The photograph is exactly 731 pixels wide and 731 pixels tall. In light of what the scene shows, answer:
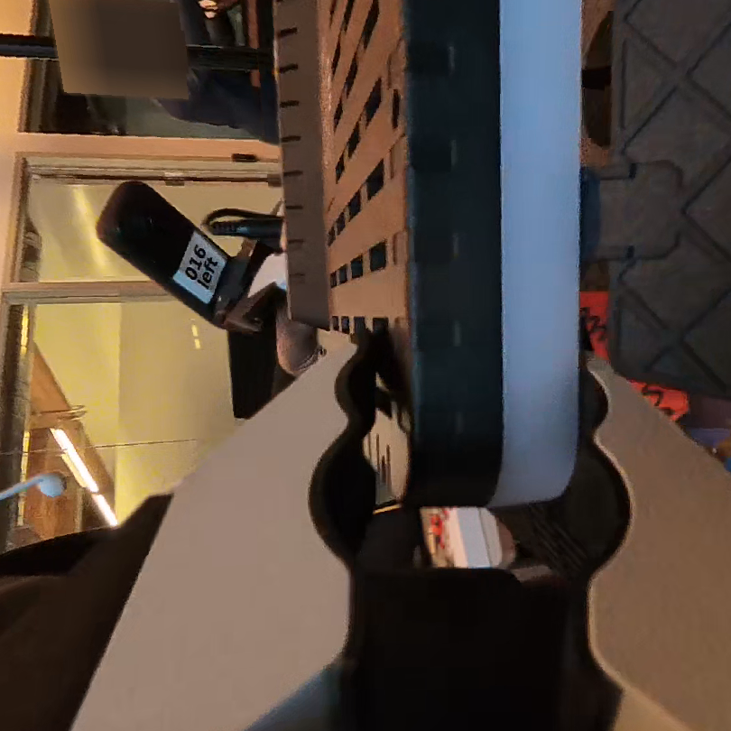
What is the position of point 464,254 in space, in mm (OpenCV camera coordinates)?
(17, -17, 119)

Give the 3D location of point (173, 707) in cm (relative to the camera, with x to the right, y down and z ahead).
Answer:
(-1.7, 3.2, 6.9)

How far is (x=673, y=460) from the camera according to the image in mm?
94

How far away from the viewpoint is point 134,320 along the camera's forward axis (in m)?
4.453

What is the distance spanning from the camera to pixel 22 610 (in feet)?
1.438

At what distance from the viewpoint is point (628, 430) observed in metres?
0.101

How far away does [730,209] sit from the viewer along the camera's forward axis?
0.429ft

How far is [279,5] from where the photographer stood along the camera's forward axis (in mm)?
353

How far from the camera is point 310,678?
70 millimetres

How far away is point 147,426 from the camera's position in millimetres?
4185

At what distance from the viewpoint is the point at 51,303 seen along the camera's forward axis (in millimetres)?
4416
